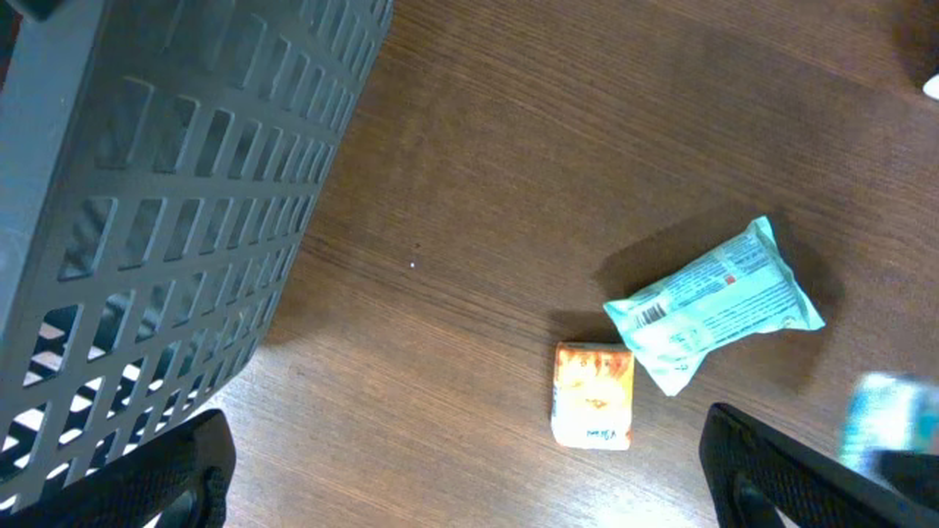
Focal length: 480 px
Tell me how to nudge the arm so it's aiming right at the grey slatted basket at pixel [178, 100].
a. right: 3.7 inches; up: 2.1 inches
b. left: 3.7 inches; down: 2.1 inches
c. right: 3.7 inches; down: 2.1 inches
d. left: 3.7 inches; up: 2.1 inches

d. left: 3.7 inches; up: 2.1 inches

Distance of the teal packet at pixel [735, 295] from the gripper fingertips?
a. 11.1 inches
b. 22.7 inches
c. 2.7 inches
d. 5.5 inches

a. 11.1 inches

Tell me the along-axis distance from the gripper's tips to the grey slatted basket.
a. 6.8 inches
b. 3.5 inches

b. 3.5 inches

